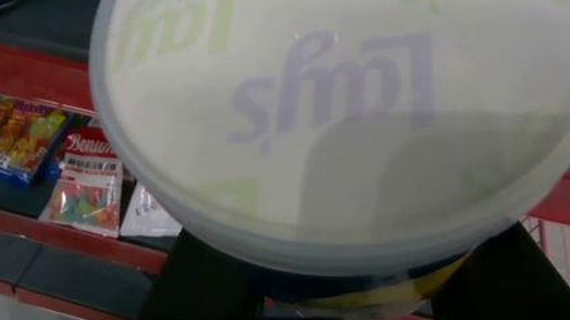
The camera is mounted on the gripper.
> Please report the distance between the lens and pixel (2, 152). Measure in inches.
28.4 inches
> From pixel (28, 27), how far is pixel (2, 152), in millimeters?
472 millimeters
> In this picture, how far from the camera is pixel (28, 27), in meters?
0.337 meters
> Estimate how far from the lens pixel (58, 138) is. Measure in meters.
0.738 meters
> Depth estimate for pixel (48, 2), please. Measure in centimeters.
35.3 centimeters
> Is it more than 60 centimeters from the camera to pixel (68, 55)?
No
